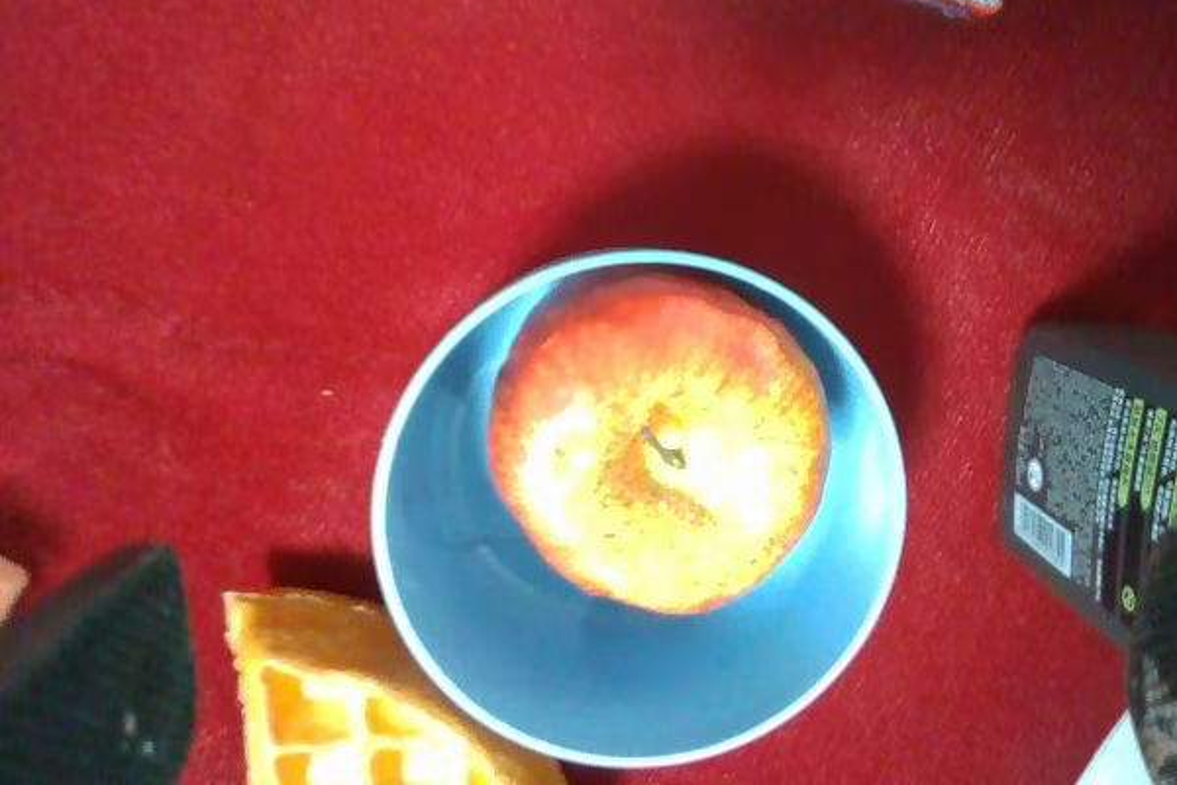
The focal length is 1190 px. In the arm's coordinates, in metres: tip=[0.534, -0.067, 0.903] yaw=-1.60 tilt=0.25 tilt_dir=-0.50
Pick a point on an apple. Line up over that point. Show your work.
Apple: at (660, 417)
Where the gripper would land: (590, 375)
Gap right in the image ≈ 0.014 m
Gap up in the image ≈ -0.009 m
Image right, in the arm's axes = (cos(yaw), sin(yaw)) = (cos(-1.60), sin(-1.60)) = (-0.029, -1.000)
Image up, in the arm's axes = (-sin(yaw), cos(yaw)) = (1.000, -0.029)
Move = gap right × image right + gap up × image up = 0.014 × (-0.029, -1.000) + (-0.009) × (1.000, -0.029) = (-0.009, -0.014) m
Goal = tip + move = (0.534, -0.067) + (-0.009, -0.014) = (0.525, -0.081) m
Length of the move = √((-0.009)² + (-0.014)²) = 0.017 m
Lined up before moving (within 0.02 m)? 0.017 < 0.02, so yes
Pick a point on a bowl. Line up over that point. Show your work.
Bowl: at (595, 681)
Where the gripper would land: (590, 375)
Gap right in the image ≈ 0.003 m
Gap up in the image ≈ -0.083 m
Image right, in the arm's axes = (cos(yaw), sin(yaw)) = (cos(-1.60), sin(-1.60)) = (-0.029, -1.000)
Image up, in the arm's axes = (-sin(yaw), cos(yaw)) = (1.000, -0.029)
Move = gap right × image right + gap up × image up = 0.003 × (-0.029, -1.000) + (-0.083) × (1.000, -0.029) = (-0.083, -0.001) m
Goal = tip + move = (0.534, -0.067) + (-0.083, -0.001) = (0.451, -0.068) m
Length of the move = √((-0.083)² + (-0.001)²) = 0.083 m
Lined up before moving (within 0.02 m)? 0.083 ≥ 0.02, so no
